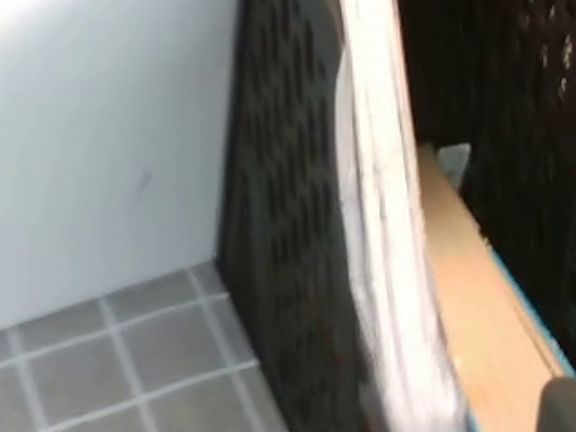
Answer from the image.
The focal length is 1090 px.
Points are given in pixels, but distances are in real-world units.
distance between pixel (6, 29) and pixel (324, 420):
22 cm.
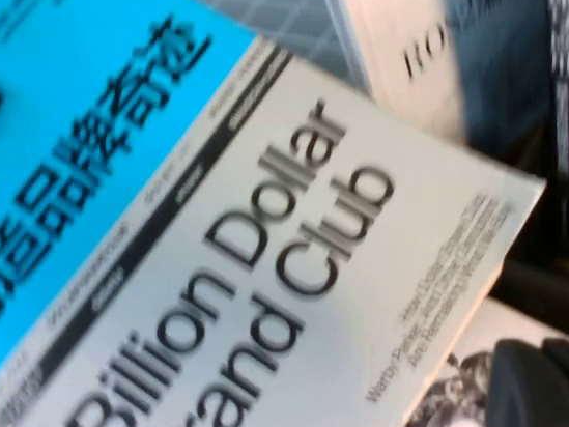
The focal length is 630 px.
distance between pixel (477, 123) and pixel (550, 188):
6 cm.
